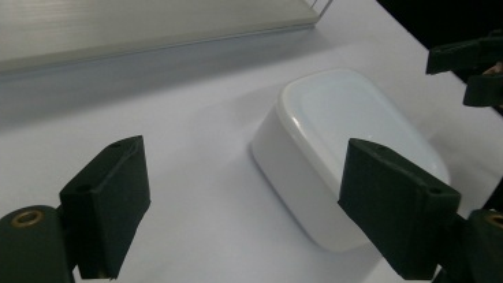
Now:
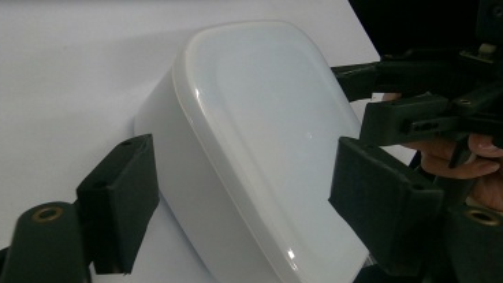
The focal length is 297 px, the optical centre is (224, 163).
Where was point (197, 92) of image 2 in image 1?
[294, 119]
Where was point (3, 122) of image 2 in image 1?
[186, 149]
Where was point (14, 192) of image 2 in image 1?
[195, 185]
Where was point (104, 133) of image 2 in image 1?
[235, 153]
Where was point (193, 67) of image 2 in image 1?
[290, 104]
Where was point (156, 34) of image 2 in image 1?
[258, 91]
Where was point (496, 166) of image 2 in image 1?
out of view
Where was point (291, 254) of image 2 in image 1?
hidden
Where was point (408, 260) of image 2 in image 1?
on the gripper
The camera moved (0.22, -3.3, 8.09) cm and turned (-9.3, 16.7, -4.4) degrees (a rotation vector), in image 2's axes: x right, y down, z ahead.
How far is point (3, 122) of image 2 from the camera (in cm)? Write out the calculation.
In image 1: (186, 149)
Lens distortion: small
With the camera's turn undone = (186, 149) rotated by (9.3, -16.7, 4.4) degrees = (93, 89)
Disparity in x = 93 - 3 = 90 px
Pixels from centre = 93 - 224 = -131 px
Depth = (focal length · move right - pixels from centre · move ahead) / disparity = (297 · 0.22 - (-131) · 8.09) / 90 = (65.34 - (-1059.79)) / 90 = 1125.13 / 90 = 12.5 cm
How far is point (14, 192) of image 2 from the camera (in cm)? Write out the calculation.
In image 1: (195, 185)
Lens distortion: small
With the camera's turn undone = (195, 185) rotated by (9.3, -16.7, 4.4) degrees = (102, 130)
Disparity in x = 102 - 14 = 88 px
Pixels from centre = 102 - 224 = -122 px
Depth = (focal length · move right - pixels from centre · move ahead) / disparity = (297 · 0.22 - (-122) · 8.09) / 88 = (65.34 - (-986.98)) / 88 = 1052.32 / 88 = 12.0 cm
